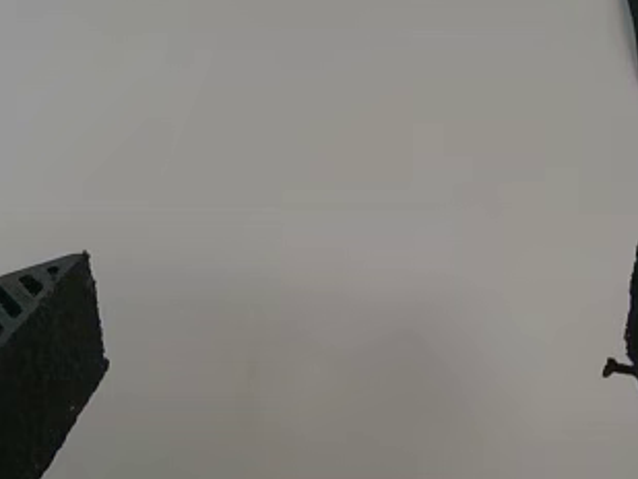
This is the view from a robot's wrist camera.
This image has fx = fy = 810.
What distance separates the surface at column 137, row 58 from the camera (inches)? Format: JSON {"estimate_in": 17.3}
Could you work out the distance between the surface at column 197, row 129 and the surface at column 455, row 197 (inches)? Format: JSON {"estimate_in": 5.1}
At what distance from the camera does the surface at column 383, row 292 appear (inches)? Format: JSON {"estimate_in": 13.0}
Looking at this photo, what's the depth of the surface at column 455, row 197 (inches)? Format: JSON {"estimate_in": 14.1}
